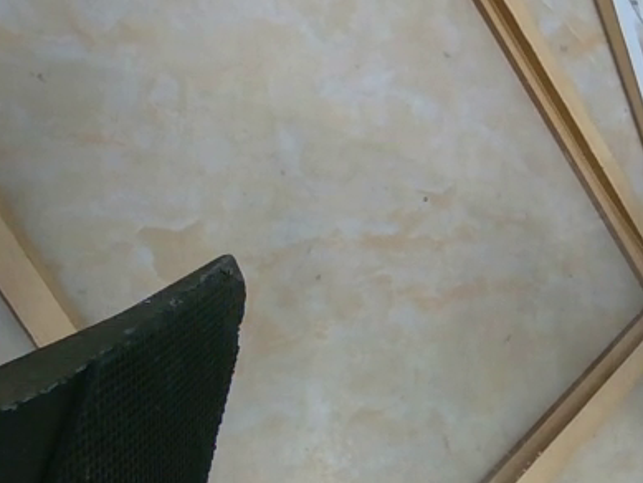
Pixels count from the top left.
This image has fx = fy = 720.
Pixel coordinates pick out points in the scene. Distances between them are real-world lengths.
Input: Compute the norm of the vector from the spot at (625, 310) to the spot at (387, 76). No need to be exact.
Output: 220 millimetres
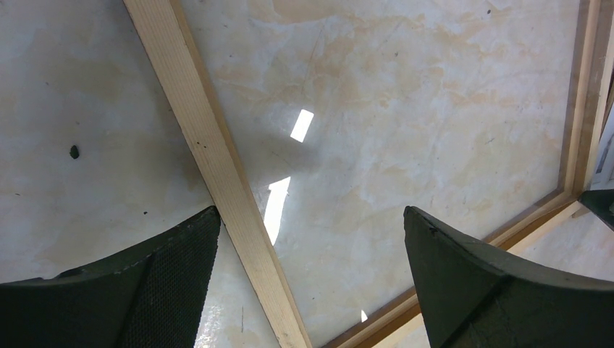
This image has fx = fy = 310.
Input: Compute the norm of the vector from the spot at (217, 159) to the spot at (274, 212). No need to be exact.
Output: 53 millimetres
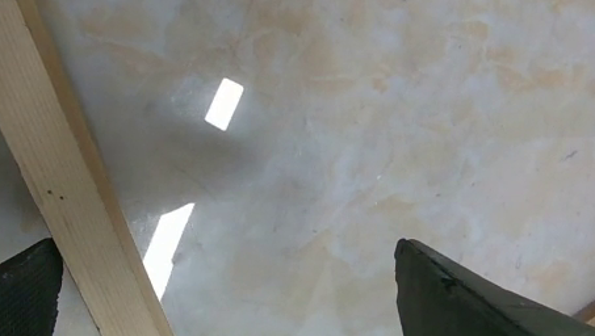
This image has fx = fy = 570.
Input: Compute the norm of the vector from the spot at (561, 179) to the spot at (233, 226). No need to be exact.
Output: 161 millimetres
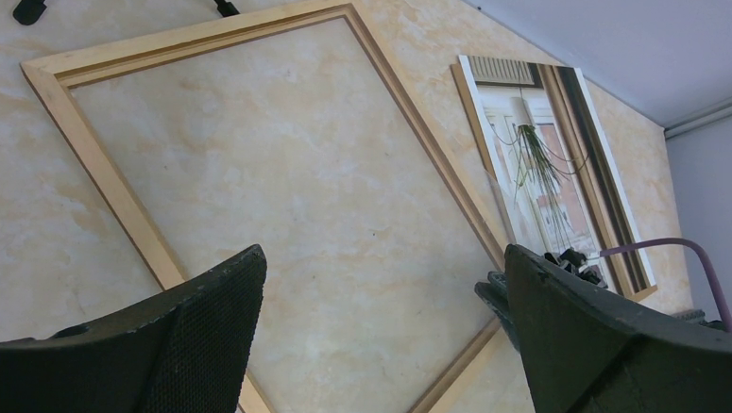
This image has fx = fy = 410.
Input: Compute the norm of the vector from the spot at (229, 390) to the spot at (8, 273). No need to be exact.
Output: 265 millimetres
